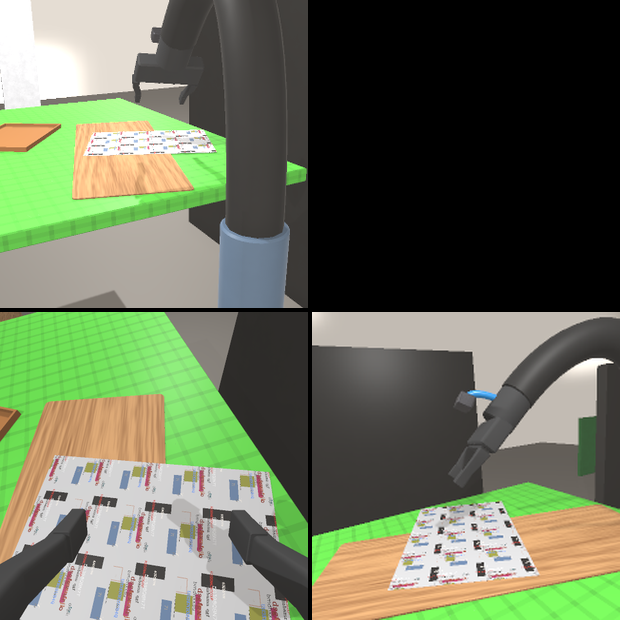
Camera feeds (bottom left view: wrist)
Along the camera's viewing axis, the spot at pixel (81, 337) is 44 cm out.
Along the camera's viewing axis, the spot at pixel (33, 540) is 24 cm out.
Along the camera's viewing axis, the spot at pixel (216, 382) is 120 cm out.
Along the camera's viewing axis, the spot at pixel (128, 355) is 39 cm out.
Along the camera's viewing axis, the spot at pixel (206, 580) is 20 cm out.
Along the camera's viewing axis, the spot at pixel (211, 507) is 24 cm out.
